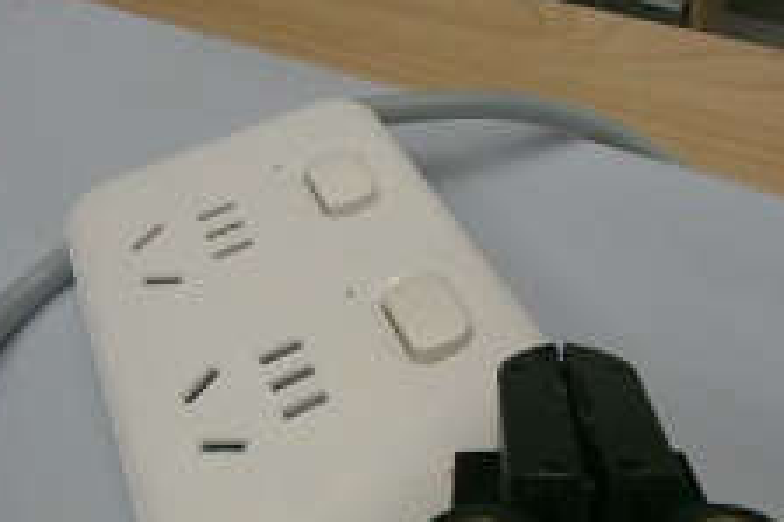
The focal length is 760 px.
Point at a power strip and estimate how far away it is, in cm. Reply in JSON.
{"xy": [309, 320], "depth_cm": 13.4}
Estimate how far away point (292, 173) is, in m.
0.159
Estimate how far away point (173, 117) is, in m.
0.225
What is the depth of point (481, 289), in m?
0.135
